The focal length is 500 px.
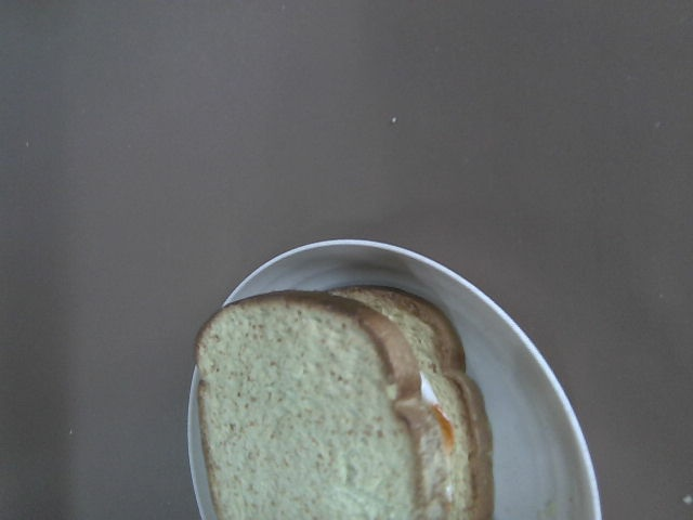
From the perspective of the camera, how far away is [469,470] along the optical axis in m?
0.20

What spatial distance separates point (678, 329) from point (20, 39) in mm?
504

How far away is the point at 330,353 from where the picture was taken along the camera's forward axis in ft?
0.61

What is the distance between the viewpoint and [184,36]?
0.30m

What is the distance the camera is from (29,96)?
1.341ft

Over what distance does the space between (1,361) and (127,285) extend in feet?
0.68

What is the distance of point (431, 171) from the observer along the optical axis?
221 millimetres

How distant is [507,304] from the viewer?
205 mm

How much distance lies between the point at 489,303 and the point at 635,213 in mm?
61

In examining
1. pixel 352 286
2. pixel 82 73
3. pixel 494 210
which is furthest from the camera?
pixel 82 73

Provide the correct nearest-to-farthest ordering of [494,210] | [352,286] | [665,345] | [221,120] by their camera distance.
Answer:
[665,345], [494,210], [352,286], [221,120]

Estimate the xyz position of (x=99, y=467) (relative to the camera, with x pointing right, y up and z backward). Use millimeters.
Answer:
(-183, -154, -368)

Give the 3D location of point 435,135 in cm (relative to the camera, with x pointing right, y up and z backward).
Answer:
(3.9, 5.4, -22.0)

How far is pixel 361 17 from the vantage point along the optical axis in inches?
9.40

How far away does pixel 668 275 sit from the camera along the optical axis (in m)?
0.17

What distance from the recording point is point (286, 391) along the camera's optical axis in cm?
19.9

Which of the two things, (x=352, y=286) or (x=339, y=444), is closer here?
(x=339, y=444)

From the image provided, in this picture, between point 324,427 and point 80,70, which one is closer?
point 324,427

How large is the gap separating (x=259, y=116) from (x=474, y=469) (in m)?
0.20

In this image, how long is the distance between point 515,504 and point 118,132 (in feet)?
1.06

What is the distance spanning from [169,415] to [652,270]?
0.28m

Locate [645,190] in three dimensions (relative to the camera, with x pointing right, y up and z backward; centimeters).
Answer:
(10.6, 2.4, -17.8)
